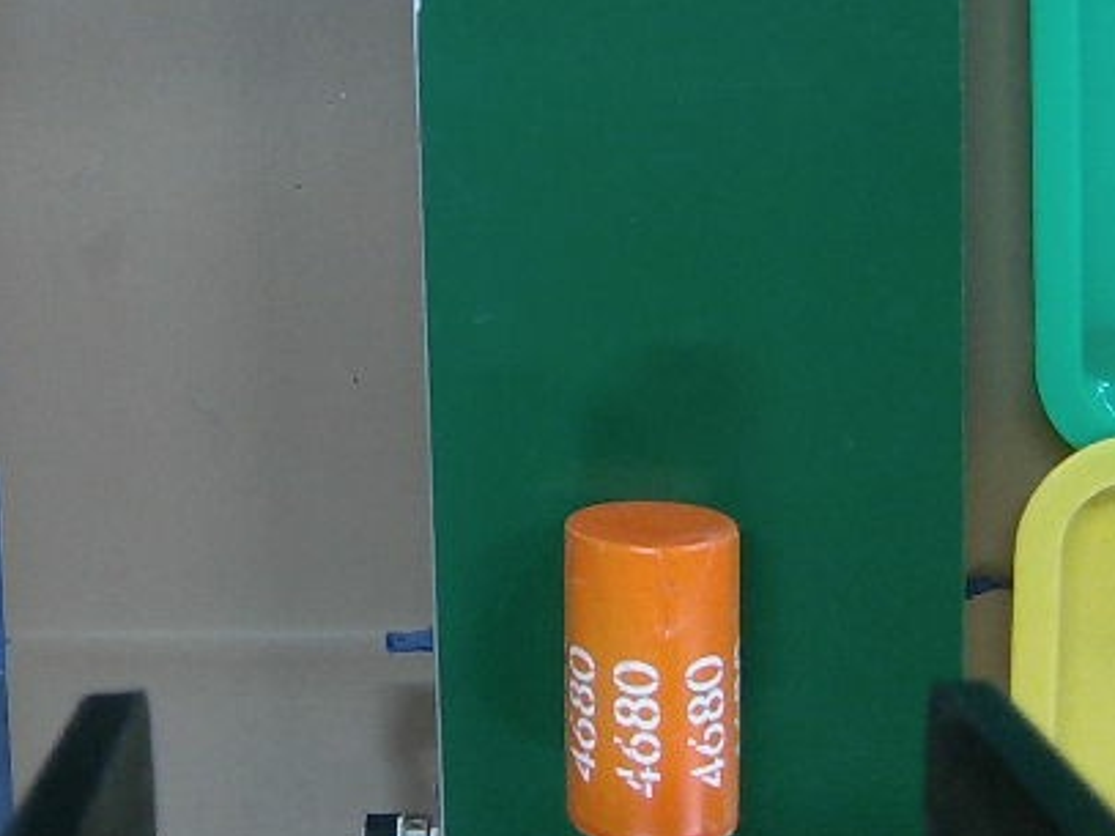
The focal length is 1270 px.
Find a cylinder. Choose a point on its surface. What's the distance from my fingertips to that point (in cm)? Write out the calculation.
Where the fingertips would meet: pixel (534, 725), depth ≈ 16.0 cm
Cylinder: pixel (656, 689), depth ≈ 31.7 cm
Forward = object depth - fingertip depth = 31.7 - 16.0 = 15.7 cm
Right of the fingertips ≈ 4.1 cm
Down from the fingertips ≈ 5.0 cm
Total distance = √(forward² + right² + down²) = √(15.7² + 4.1² + 5.0²) = 17.0 cm
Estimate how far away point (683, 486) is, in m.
0.36
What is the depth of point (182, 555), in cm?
43.7
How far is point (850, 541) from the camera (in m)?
0.36
